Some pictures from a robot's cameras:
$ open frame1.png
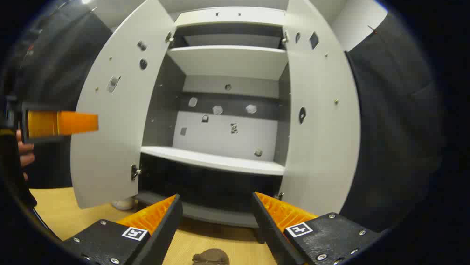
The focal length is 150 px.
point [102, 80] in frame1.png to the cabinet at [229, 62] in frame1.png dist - 531 millimetres
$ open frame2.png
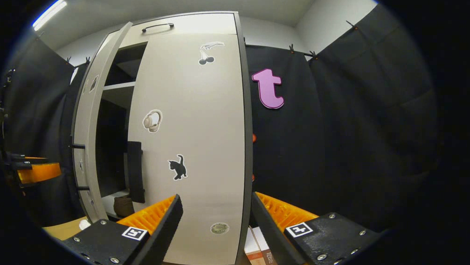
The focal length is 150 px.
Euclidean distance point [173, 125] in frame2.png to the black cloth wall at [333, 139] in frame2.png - 863 millimetres
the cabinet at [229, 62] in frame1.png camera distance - 607 millimetres
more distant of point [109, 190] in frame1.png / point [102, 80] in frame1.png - point [109, 190] in frame1.png
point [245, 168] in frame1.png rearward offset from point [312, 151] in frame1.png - 157 millimetres
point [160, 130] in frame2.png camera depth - 284 millimetres
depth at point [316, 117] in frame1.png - 243 millimetres
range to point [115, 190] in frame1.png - 316 millimetres
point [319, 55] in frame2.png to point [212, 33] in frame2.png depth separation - 498 millimetres
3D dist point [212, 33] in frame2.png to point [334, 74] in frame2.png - 833 millimetres
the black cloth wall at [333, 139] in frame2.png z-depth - 746 millimetres
